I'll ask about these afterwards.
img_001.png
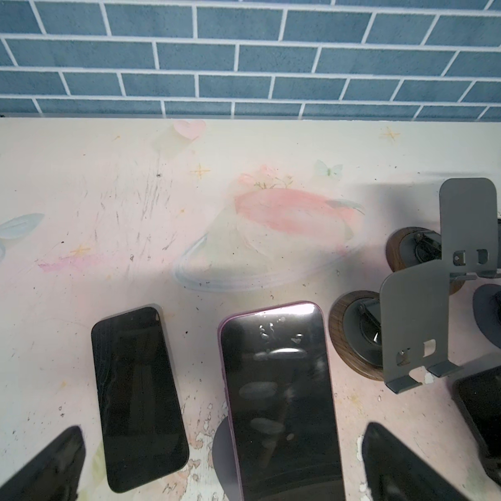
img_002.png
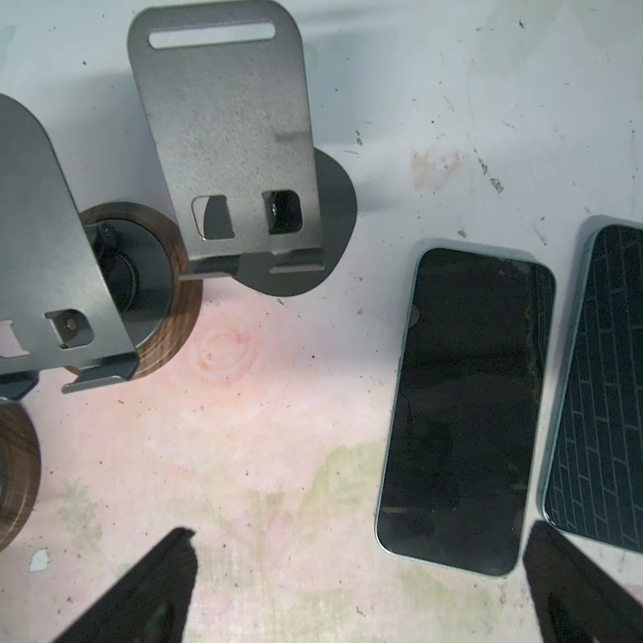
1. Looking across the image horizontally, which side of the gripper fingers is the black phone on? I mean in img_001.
left
